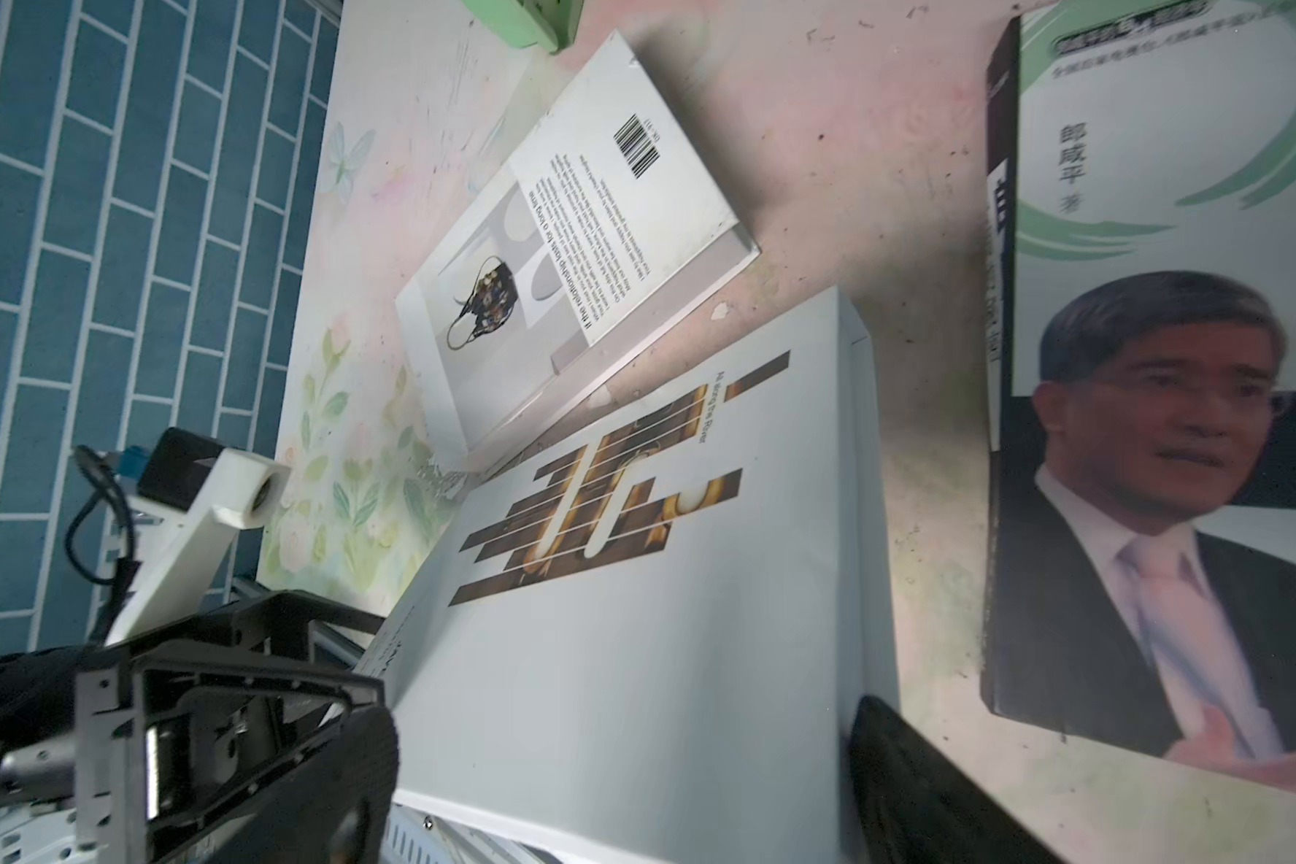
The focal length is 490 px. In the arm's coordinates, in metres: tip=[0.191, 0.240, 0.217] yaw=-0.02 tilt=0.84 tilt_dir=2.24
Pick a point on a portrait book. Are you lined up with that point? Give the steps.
Portrait book: pixel (1129, 481)
Going straight down, the gripper lands at: (672, 692)
Offset right in the image ≈ 0.110 m
Offset up in the image ≈ 0.050 m
Image right, in the arm's axes = (cos(yaw), sin(yaw)) = (cos(-0.02), sin(-0.02)) = (1.000, -0.020)
Image up, in the arm's axes = (-sin(yaw), cos(yaw)) = (0.020, 1.000)
Move = offset right · image right + offset up · image up = 0.110 · (1.000, -0.020) + 0.050 · (0.020, 1.000) = (0.111, 0.048) m
New position = tip + move = (0.191, 0.240) + (0.111, 0.048) = (0.302, 0.288) m
Distance to move = √(0.111² + 0.048²) = 0.121 m
Lined up (within 0.02 m)? 0.121 ≥ 0.02, so no
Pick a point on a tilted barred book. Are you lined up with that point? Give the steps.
Tilted barred book: pixel (619, 707)
Going straight down, the gripper lands at: (672, 692)
Offset right in the image ≈ -0.017 m
Offset up in the image ≈ -0.006 m
Image right, in the arm's axes = (cos(yaw), sin(yaw)) = (cos(-0.02), sin(-0.02)) = (1.000, -0.020)
Image up, in the arm's axes = (-sin(yaw), cos(yaw)) = (0.020, 1.000)
Move = offset right · image right + offset up · image up = -0.017 · (1.000, -0.020) + (-0.006) · (0.020, 1.000) = (-0.017, -0.006) m
New position = tip + move = (0.191, 0.240) + (-0.017, -0.006) = (0.174, 0.234) m
Distance to move = √((-0.017)² + (-0.006)²) = 0.018 m
Lined up (within 0.02 m)? 0.018 < 0.02, so yes
